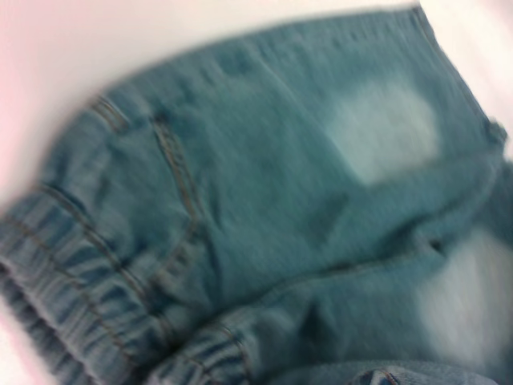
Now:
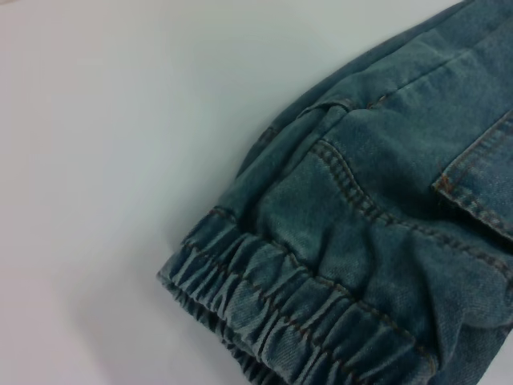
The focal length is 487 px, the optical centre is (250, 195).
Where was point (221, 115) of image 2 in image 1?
[37, 68]
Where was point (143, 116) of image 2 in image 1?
out of view
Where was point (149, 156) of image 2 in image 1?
out of view
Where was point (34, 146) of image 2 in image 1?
out of view
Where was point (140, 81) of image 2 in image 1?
out of view
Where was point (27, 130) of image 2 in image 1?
out of view
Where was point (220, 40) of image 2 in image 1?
out of view
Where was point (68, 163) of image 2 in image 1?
out of view
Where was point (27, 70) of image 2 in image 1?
out of view
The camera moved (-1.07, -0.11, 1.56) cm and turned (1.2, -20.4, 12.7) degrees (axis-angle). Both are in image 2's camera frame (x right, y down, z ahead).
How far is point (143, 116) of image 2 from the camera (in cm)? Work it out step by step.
Match in image 1: out of view, so can't triangulate
Estimated depth ≈ 27.4 cm
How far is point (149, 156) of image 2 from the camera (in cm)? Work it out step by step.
Match in image 1: out of view, so can't triangulate
Estimated depth ≈ 26.3 cm
